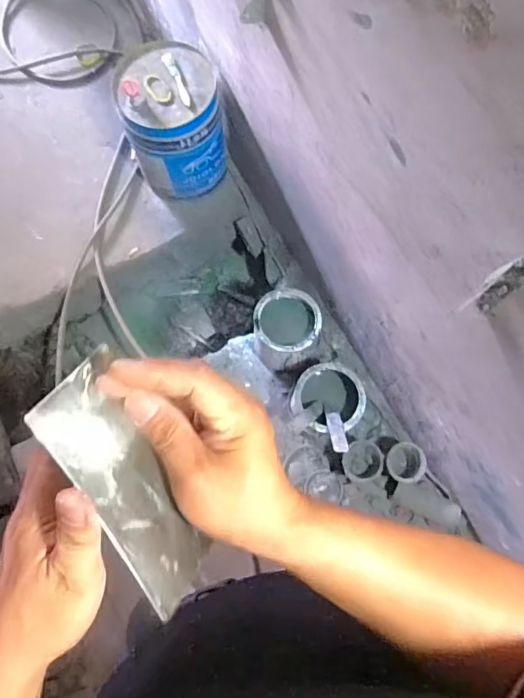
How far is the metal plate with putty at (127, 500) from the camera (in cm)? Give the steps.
Edges: (57, 385), (194, 587)
Actual span ~ 13.0 cm
Span in the image = sqrt((194 - 57)**2 + (587 - 385)**2) = 244 px
Focal length ~ 510 px
Depth = focal length * actual span / span in the image = 510 * 13.0 / 244 = 27.2 cm
